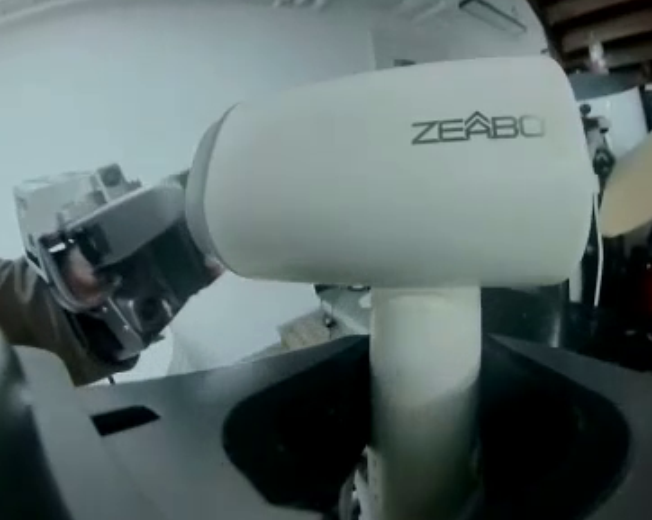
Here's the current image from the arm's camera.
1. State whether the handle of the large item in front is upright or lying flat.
Upright
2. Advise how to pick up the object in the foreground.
Grip it firmly around its upright handle and keep the vents on its body uncovered.
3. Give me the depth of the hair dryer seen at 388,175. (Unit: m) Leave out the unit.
0.063
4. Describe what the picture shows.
A close-up of a pale appliance with a wide barrel and a handle in front of dark gripper parts, with an arm and a handheld device at the left and a pale wall behind.
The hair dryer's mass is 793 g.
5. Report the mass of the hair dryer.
793 g
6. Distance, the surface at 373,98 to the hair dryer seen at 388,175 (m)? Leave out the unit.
0.023
